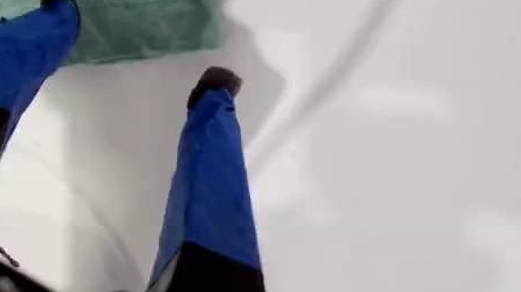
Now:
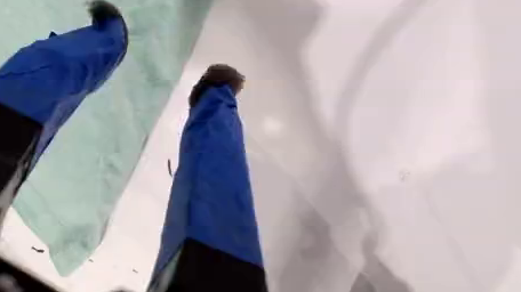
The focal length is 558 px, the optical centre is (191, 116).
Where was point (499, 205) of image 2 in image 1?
[281, 241]
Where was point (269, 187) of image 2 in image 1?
[34, 229]
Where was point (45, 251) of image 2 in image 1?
out of view
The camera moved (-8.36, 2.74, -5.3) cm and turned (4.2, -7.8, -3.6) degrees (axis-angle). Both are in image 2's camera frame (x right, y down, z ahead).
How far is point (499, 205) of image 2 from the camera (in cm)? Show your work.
In image 1: (281, 241)
Lens distortion: small
Without the rotation = (281, 241) rotated by (-4.2, 7.8, 3.6) degrees = (354, 298)
Disparity in x = 354 - 499 = -145 px
Pixels from centre = 354 - 191 = 163 px
Depth = (focal length * move right - pixels from centre * move ahead) / disparity = (558 * (-8.36) - 163 * (-5.3)) / (-145) = (-4664.88 - (-863.9)) / (-145) = -3800.98 / (-145) = 26.2 cm
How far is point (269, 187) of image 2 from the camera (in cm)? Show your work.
In image 1: (34, 229)
Lens distortion: small
Without the rotation = (34, 229) rotated by (-4.2, 7.8, 3.6) degrees = (104, 261)
Disparity in x = 104 - 269 = -165 px
Pixels from centre = 104 - 191 = -87 px
Depth = (focal length * move right - pixels from centre * move ahead) / disparity = (558 * (-8.36) - (-87) * (-5.3)) / (-165) = (-4664.88 - 461.1) / (-165) = -5125.98 / (-165) = 31.1 cm
